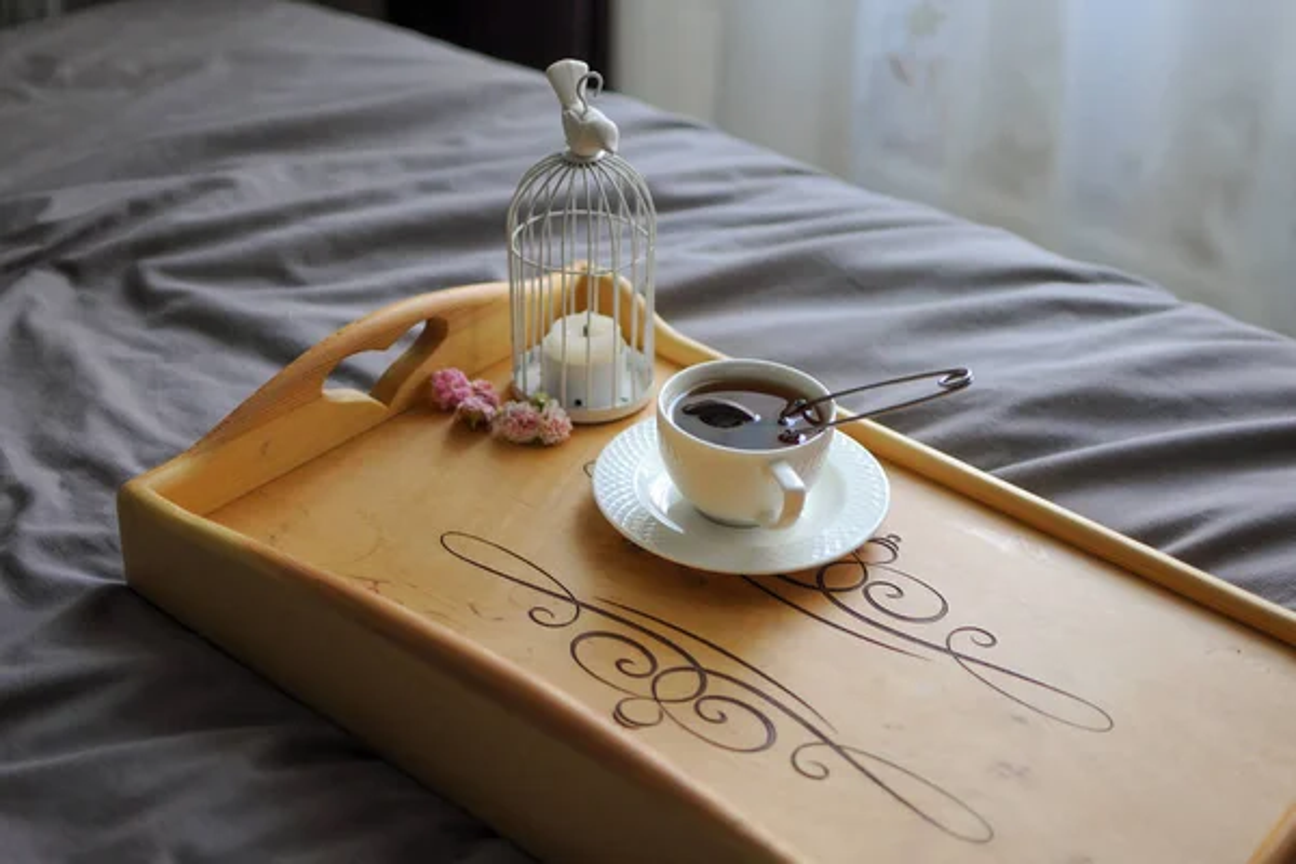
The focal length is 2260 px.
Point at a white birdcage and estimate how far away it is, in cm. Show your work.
Pixel: (582, 268)
Opposite edges: (577, 61), (586, 420)
Size in the image = √((586 - 577)² + (420 - 61)²) = 359 px
Actual size ≈ 20.6 cm
Depth = focal length × actual size / size in the image = 2260 × 20.6 / 359 = 129.7 cm
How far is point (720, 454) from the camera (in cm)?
111.6
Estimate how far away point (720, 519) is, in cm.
114.8
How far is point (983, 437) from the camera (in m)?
1.287
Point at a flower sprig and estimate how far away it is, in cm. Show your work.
Pixel: (497, 411)
Opposite edges: (430, 385), (571, 433)
Size in the image = √((571 - 430)² + (433 - 385)²) = 149 px
Actual size ≈ 8.1 cm
Depth = focal length × actual size / size in the image = 2260 × 8.1 / 149 = 122.9 cm
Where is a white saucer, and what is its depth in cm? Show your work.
Pixel: (739, 547)
Opposite edges: (595, 497), (880, 521)
Size in the image = √((880 - 595)² + (521 - 497)²) = 286 px
Actual size ≈ 14.7 cm
Depth = focal length × actual size / size in the image = 2260 × 14.7 / 286 = 116.2 cm
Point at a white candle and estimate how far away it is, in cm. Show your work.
Pixel: (582, 359)
Opposite edges: (579, 407), (586, 314)
Size in the image = √((586 - 579)² + (407 - 314)²) = 93 px
Actual size ≈ 5.2 cm
Depth = focal length × actual size / size in the image = 2260 × 5.2 / 93 = 126.4 cm
